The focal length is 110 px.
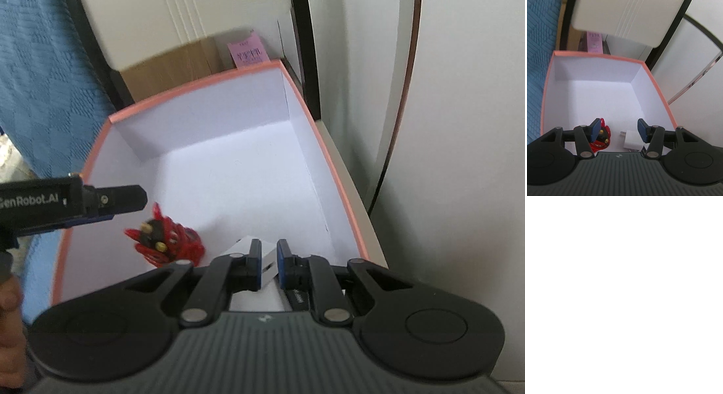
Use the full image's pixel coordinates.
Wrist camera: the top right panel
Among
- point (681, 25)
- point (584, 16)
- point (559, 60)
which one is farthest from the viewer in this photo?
point (681, 25)

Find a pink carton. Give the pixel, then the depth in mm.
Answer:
[595, 42], 933 mm

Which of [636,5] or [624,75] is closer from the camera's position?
[636,5]

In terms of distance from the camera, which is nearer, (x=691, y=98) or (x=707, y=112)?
(x=707, y=112)

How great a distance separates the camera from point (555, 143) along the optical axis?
62 millimetres

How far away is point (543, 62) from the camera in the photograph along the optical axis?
258 mm

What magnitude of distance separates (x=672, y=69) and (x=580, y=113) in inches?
14.44

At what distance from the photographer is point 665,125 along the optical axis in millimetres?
301

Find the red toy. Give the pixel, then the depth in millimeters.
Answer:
(603, 138), 211 millimeters

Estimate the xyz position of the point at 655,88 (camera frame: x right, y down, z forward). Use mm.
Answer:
(93, -30, 335)

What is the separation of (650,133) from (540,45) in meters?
0.328

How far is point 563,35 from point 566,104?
0.193m

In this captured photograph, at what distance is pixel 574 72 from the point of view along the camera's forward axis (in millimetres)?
318

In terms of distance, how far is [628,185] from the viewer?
0.040 m

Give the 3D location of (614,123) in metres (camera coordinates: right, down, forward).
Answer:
(-0.030, 0.077, 0.333)

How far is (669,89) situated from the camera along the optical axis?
424 millimetres

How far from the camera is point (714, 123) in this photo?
26.6 cm

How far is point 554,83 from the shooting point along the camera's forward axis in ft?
0.939

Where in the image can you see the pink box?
(596, 54)

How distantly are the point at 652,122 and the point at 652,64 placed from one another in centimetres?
21.4
